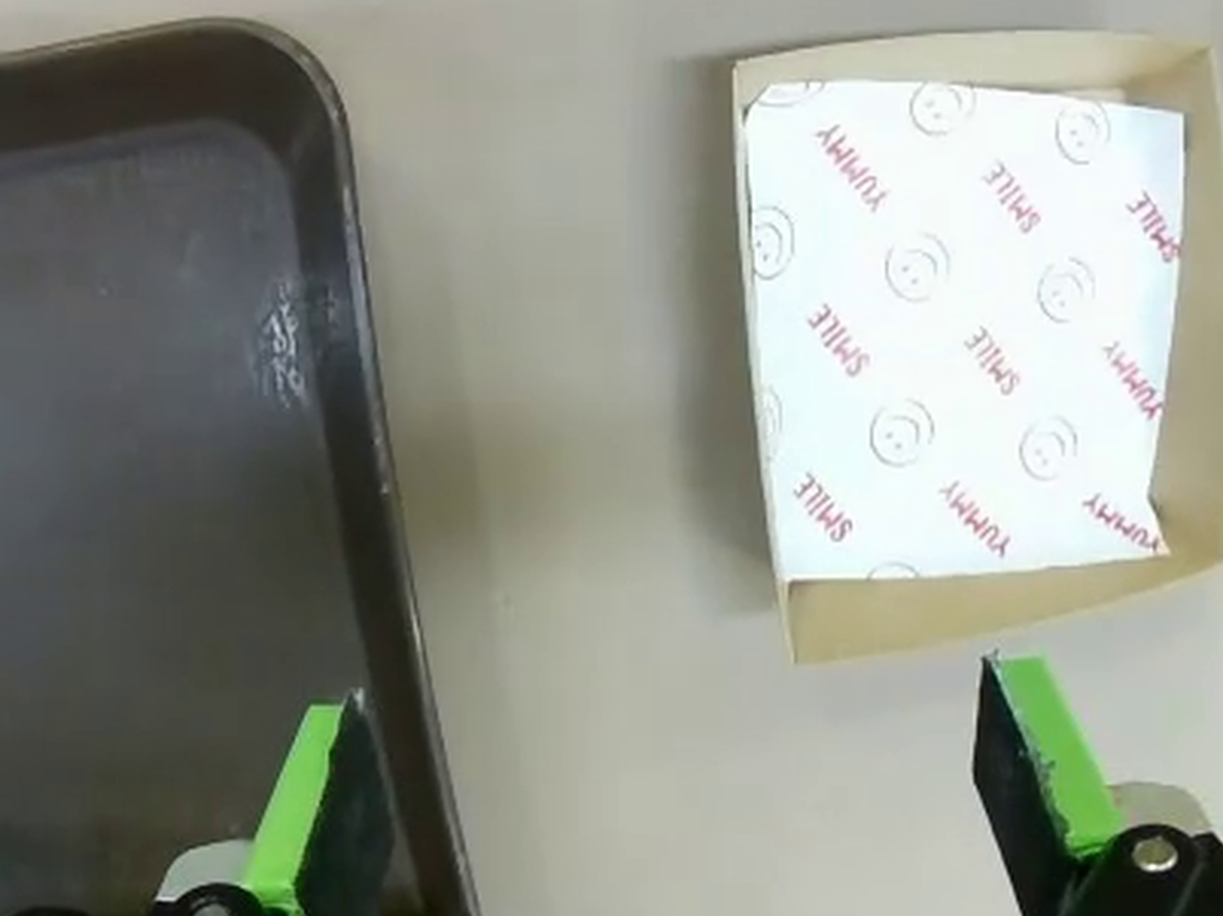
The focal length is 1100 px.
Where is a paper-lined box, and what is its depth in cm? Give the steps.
Pixel: (853, 613)
Edges: (969, 35), (1018, 624)
Apparent span = sqrt((1018 - 969)^2 + (624 - 35)^2) = 591 px
True span ≈ 15.4 cm
Distance from the camera = focal length * true span / apparent span = 1100 * 15.4 / 591 = 28.7 cm
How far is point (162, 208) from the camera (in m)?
0.24
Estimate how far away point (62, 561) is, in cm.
25.0
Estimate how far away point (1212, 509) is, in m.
0.28
